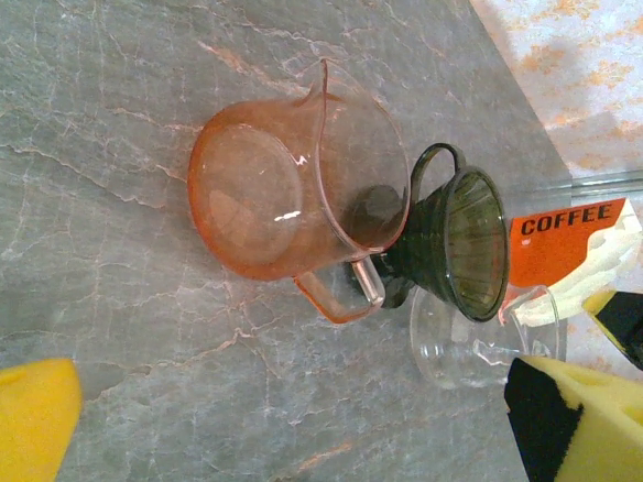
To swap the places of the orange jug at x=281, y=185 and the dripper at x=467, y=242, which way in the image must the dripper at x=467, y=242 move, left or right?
Left.

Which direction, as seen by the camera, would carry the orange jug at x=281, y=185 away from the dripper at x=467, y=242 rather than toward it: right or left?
Left.

